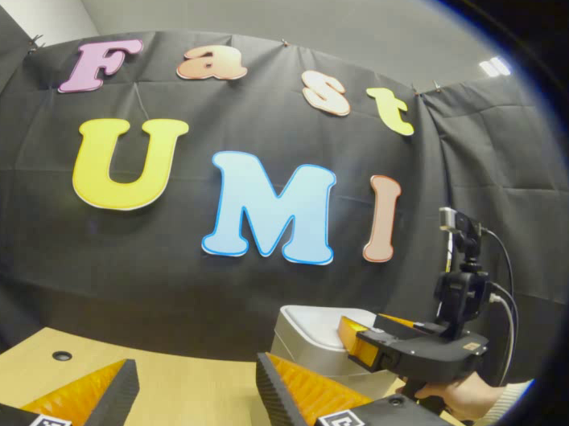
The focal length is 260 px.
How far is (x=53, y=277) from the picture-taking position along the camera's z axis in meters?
0.466

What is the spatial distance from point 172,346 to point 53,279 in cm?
41.2

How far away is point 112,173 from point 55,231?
0.824 feet

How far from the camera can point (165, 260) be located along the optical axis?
0.588 meters

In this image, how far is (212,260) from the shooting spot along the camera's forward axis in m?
0.629

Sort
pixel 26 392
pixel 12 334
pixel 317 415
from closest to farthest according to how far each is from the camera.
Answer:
1. pixel 317 415
2. pixel 26 392
3. pixel 12 334

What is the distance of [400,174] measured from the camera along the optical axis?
2.954 feet

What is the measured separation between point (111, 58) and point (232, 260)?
0.905m

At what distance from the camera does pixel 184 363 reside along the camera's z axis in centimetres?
54.1

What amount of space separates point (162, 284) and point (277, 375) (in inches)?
22.57

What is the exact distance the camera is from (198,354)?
58.8cm

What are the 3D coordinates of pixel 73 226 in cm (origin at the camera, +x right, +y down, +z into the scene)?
(-54.7, 2.4, 51.0)

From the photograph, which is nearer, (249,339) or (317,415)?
(317,415)

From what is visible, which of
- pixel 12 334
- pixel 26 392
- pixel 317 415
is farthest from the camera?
pixel 12 334

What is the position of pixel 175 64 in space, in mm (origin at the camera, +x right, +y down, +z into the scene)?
(-302, -594, 691)

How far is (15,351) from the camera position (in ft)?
0.845

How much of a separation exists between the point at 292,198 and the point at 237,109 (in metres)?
0.345

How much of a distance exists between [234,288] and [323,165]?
48.7 cm

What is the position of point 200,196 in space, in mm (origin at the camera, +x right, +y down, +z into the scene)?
(-215, -51, 644)

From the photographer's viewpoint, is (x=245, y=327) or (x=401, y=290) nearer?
(x=245, y=327)

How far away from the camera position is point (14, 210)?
43.8 centimetres

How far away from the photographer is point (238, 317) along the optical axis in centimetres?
63.8

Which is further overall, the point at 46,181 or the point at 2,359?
the point at 46,181
